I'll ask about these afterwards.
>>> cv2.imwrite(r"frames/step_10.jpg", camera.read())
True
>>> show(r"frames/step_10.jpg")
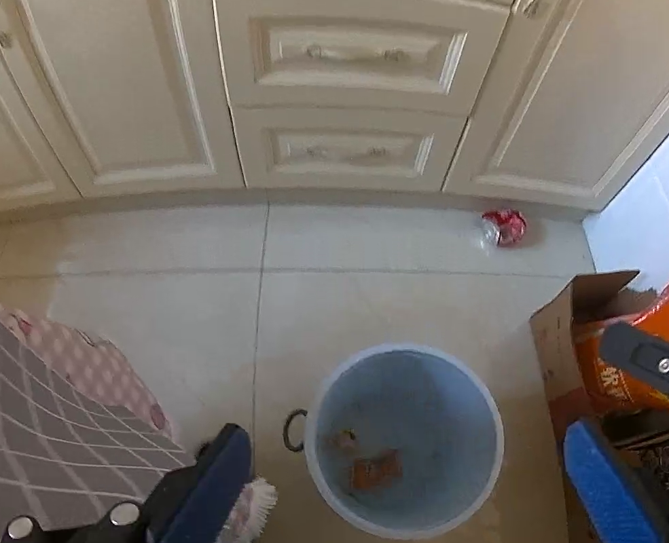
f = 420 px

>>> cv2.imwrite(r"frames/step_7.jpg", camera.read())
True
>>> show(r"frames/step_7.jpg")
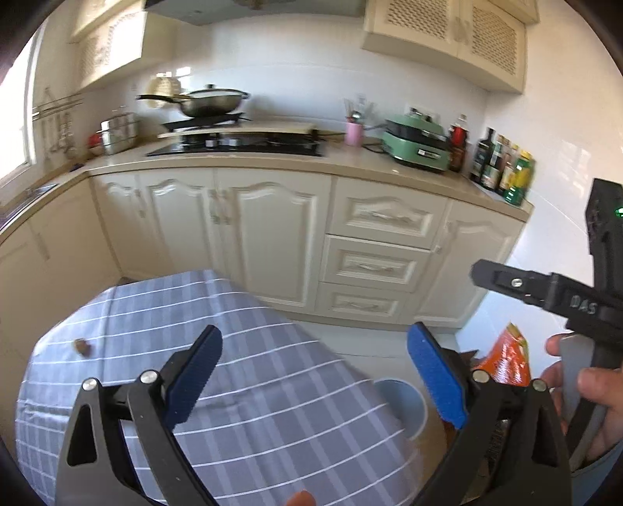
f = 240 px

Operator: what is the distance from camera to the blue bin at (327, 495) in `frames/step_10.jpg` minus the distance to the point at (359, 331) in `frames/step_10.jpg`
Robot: around -37.9 centimetres
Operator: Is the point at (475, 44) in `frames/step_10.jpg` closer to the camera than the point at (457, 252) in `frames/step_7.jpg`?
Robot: yes
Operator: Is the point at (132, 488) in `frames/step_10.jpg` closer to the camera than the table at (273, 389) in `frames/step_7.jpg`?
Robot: yes
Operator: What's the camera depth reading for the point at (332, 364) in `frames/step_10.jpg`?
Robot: around 77.8 centimetres
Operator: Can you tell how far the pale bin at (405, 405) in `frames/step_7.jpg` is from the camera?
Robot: around 70.0 centimetres
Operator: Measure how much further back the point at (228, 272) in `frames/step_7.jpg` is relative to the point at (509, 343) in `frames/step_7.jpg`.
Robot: around 37.1 centimetres
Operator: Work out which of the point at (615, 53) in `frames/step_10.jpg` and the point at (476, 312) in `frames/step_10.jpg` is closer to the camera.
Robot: the point at (615, 53) in `frames/step_10.jpg`
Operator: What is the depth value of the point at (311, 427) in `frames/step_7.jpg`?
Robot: around 20.4 centimetres
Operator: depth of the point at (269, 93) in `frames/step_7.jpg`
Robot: around 102.8 centimetres
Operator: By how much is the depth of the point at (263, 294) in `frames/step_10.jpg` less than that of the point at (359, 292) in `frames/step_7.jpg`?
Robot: 17.1 centimetres
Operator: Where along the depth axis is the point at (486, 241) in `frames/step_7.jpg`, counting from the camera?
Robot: around 77.9 centimetres
